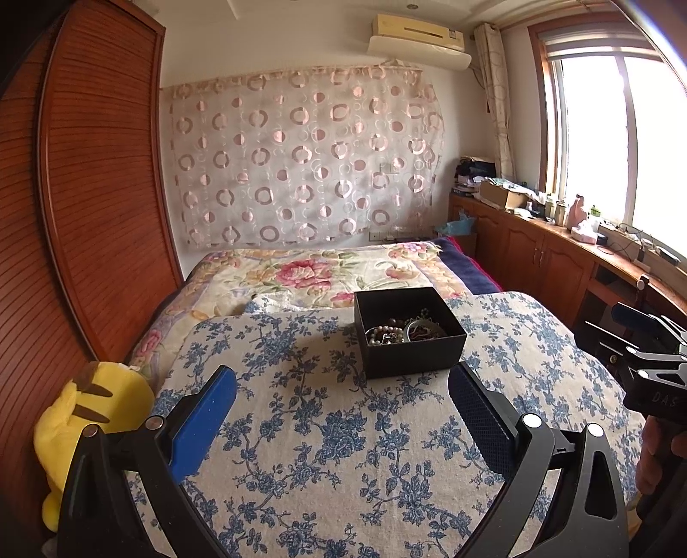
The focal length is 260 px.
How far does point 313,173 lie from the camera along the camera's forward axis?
193.9cm

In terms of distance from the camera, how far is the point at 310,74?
1531 mm

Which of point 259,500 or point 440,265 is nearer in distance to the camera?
point 259,500

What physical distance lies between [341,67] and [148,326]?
217.7cm

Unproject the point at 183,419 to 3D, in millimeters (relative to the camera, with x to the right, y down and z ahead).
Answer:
(-52, 41, 67)

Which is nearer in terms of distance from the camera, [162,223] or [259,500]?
[259,500]

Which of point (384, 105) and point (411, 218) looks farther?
point (411, 218)

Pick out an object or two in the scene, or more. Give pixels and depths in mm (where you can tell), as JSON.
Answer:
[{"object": "wooden wardrobe", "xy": [86, 172]}, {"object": "wooden counter", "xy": [558, 241], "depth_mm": 1079}, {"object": "open black box", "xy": [410, 333], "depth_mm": 368}, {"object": "yellow plush toy", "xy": [86, 412]}, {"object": "floral quilt", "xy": [318, 275], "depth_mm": 1245}, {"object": "blue-flowered cloth", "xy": [326, 434], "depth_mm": 251}]

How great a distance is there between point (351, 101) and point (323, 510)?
2.271 metres

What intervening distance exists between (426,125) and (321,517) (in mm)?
2416

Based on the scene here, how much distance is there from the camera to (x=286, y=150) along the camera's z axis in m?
1.814

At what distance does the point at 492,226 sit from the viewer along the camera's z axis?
1.672m

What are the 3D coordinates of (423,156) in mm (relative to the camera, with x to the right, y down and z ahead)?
(674, -1142, 1949)

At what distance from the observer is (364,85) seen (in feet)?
5.329

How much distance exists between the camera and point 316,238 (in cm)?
219.5

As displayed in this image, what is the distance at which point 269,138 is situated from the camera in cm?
174.6

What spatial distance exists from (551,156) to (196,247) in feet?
9.886

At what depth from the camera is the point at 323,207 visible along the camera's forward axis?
6.850 feet
